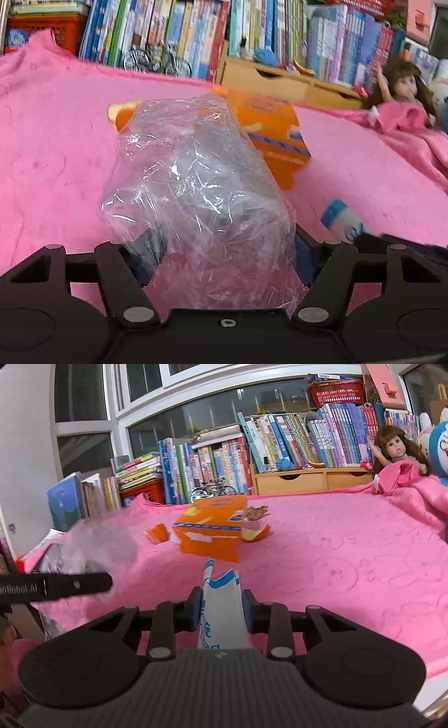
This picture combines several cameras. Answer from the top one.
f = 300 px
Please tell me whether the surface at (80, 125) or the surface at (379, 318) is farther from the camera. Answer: the surface at (80, 125)
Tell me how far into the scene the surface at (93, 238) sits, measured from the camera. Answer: 213 mm
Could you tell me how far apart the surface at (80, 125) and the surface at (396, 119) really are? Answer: 690 mm
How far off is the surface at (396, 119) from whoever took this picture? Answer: 647 mm
